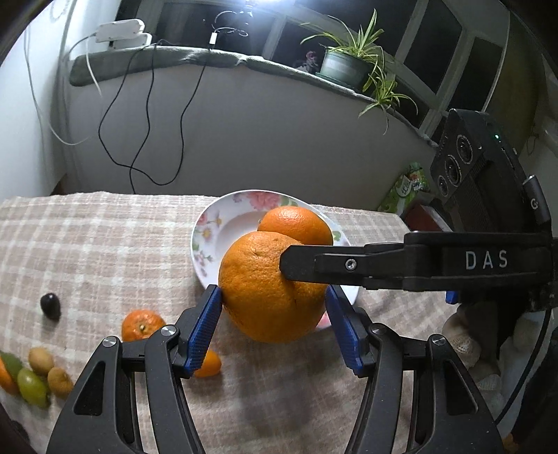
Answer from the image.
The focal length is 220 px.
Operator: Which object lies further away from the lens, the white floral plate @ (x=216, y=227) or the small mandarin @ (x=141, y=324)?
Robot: white floral plate
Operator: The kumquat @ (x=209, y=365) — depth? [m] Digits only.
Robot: 0.127
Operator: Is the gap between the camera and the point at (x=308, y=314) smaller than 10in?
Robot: yes
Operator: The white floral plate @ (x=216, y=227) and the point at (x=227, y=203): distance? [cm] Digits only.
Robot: 3.4
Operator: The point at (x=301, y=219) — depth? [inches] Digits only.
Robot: 7.7
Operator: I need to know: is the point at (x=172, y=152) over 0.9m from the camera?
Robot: no
